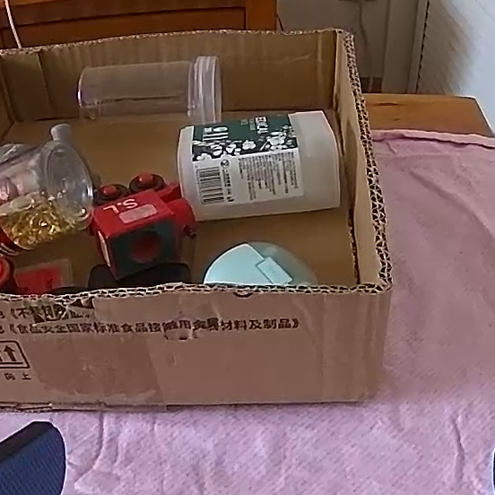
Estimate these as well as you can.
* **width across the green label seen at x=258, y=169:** 5.5 cm
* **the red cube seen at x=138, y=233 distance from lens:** 31.6 cm
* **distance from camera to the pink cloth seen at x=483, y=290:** 35.4 cm
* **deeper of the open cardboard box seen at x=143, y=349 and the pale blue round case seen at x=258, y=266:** the pale blue round case
